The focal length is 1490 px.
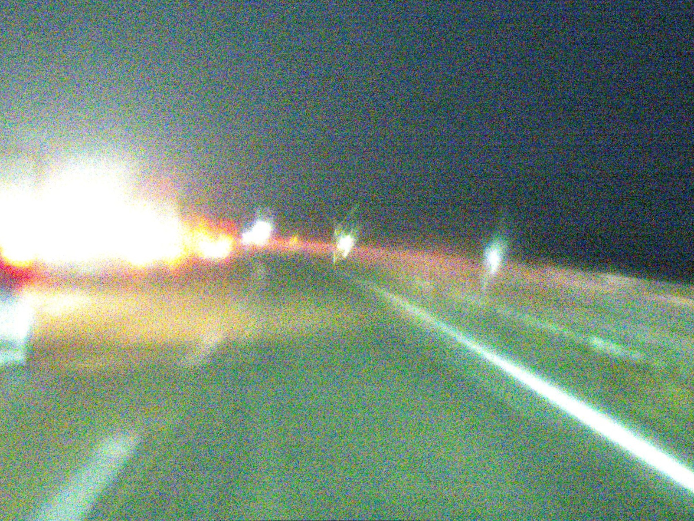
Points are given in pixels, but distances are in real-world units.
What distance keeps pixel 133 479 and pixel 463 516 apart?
7.51 ft

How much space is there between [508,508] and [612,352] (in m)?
9.67

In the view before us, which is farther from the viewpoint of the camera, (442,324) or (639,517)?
(442,324)

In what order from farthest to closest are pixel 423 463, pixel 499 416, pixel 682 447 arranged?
pixel 499 416 > pixel 682 447 > pixel 423 463

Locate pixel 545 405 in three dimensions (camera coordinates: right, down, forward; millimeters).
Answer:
(1774, 1284, 13295)

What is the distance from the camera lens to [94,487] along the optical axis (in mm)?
8905

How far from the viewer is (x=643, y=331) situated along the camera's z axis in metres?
15.4

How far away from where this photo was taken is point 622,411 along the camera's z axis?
12949mm

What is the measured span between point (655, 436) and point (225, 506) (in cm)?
417

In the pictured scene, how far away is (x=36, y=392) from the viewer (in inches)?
550

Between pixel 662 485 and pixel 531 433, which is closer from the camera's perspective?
pixel 662 485

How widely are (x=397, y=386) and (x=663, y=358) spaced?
106 inches

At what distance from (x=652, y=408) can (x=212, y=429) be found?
4.05 metres

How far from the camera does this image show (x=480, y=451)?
10.5 meters

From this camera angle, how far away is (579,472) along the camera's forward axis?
960cm

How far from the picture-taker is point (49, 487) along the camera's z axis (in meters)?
9.03

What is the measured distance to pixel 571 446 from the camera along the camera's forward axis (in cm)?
1072

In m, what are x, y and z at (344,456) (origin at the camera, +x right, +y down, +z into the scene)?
(-0.02, 1.32, 10.07)

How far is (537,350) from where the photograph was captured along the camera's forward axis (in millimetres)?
19261

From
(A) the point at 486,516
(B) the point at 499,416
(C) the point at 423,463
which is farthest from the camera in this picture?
(B) the point at 499,416

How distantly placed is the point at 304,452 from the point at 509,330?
464 inches

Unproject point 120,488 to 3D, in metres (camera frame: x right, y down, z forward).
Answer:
(-1.35, 1.35, 8.82)

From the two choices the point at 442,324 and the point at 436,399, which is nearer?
the point at 436,399
